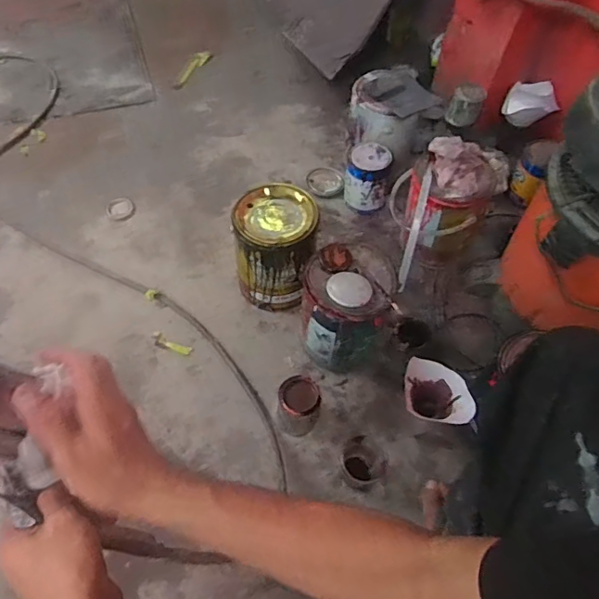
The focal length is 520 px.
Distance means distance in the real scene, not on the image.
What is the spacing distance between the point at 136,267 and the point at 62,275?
0.15m

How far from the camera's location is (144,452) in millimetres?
441

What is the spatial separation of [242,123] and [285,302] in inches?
22.86

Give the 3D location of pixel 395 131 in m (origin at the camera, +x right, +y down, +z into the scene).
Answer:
(0.216, -0.380, 1.172)

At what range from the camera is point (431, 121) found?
1.40 m

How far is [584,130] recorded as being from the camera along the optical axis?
2.616 feet

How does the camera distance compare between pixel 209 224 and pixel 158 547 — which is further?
pixel 209 224

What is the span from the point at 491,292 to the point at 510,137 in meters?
0.51

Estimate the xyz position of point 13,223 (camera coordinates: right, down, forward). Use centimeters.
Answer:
(-65.6, -17.6, 119.2)

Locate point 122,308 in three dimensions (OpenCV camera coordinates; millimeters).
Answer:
(-368, 18, 1081)

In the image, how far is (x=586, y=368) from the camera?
540 mm

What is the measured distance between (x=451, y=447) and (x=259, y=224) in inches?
20.97

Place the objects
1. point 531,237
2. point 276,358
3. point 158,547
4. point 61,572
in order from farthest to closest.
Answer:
point 276,358 → point 531,237 → point 158,547 → point 61,572

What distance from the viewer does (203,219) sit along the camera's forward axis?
1.24 m

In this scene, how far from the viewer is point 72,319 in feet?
3.47

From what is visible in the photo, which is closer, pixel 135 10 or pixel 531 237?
pixel 531 237

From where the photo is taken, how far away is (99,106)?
58.07 inches

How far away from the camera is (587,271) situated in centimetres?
83.7

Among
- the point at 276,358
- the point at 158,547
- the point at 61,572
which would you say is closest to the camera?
the point at 61,572

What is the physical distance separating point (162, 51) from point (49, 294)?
92.7cm

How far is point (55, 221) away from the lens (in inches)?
47.09

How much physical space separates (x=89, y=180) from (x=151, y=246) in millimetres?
243

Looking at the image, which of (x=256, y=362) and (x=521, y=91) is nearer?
(x=256, y=362)
